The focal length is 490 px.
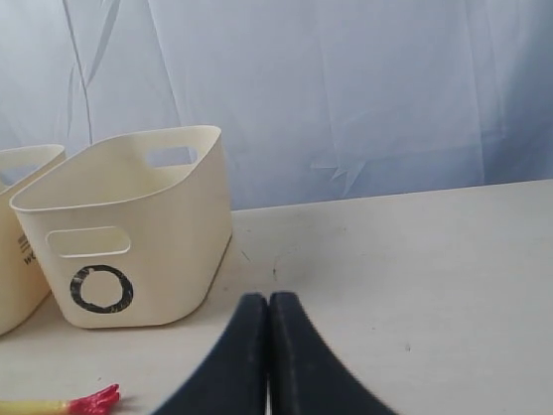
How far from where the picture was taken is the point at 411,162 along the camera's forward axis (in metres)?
0.807

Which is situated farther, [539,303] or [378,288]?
[378,288]

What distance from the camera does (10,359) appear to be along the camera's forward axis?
0.486 meters

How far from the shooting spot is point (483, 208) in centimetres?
63.1

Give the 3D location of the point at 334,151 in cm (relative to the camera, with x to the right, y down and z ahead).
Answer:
(9.6, -9.4, 81.5)

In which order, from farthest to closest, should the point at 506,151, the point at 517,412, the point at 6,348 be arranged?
the point at 506,151, the point at 6,348, the point at 517,412

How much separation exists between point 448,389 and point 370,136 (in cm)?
48.9

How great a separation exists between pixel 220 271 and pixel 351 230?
174mm

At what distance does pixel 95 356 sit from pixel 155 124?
0.467 metres

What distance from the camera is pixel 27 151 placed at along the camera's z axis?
68.4cm

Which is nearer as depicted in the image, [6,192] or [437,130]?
[6,192]

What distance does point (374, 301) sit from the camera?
488mm

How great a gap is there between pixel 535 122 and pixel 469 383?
52.2cm

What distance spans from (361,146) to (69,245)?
1.639ft

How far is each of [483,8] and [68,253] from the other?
24.76 inches

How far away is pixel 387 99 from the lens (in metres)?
0.766

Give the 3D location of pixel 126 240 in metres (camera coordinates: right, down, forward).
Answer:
(-0.138, 0.031, 0.451)

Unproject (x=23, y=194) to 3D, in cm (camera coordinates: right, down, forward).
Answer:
(-25.3, -1.3, 48.9)

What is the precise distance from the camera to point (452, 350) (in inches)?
16.30

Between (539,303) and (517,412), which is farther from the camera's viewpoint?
(539,303)

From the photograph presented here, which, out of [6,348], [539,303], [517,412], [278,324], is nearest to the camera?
[278,324]

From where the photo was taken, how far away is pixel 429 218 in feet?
2.055

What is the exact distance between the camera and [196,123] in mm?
827
